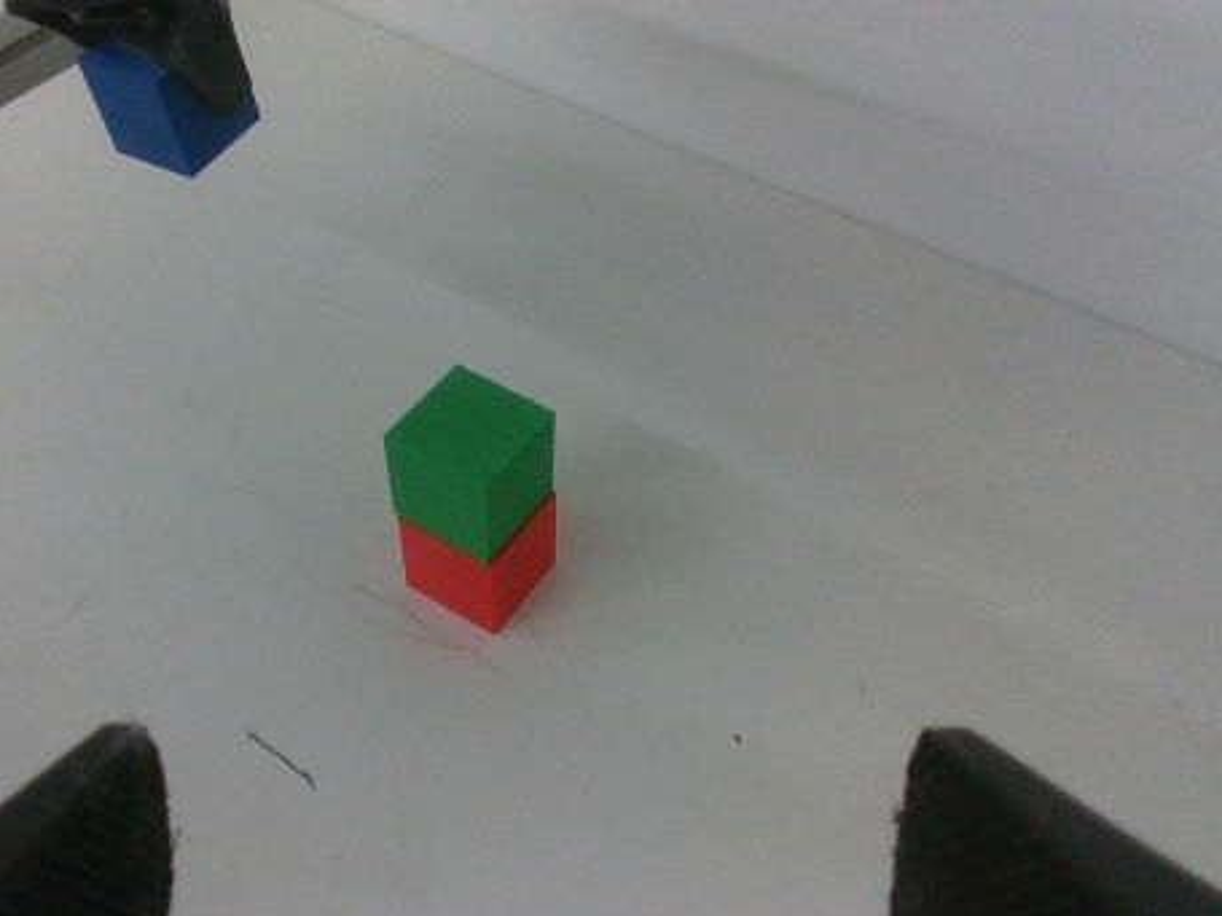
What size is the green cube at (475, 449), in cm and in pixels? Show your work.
Real span ~ 6.8 cm
Endpoints: (431, 530), (509, 389)
Span in pixels = sqrt((509 - 431)**2 + (530 - 389)**2) = 161 px
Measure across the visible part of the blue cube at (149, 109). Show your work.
Real span ~ 6.1 cm
Endpoints: (89, 87), (232, 141)
Span in pixels = sqrt((232 - 89)**2 + (141 - 87)**2) = 153 px
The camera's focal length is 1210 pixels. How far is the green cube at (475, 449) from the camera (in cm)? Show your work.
Depth = focal length * real span / span in pixels = 1210 * 6.8 / 161 = 51.1 cm
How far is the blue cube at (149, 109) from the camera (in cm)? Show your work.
Depth = focal length * real span / span in pixels = 1210 * 6.1 / 153 = 48.2 cm
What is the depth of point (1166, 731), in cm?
50.8
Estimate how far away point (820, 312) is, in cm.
68.5
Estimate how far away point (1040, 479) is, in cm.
60.2
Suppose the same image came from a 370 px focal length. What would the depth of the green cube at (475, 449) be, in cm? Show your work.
Depth = focal length * real span / span in pixels = 370 * 6.8 / 161 = 15.6 cm
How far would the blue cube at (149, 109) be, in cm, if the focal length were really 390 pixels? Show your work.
Depth = focal length * real span / span in pixels = 390 * 6.1 / 153 = 15.5 cm
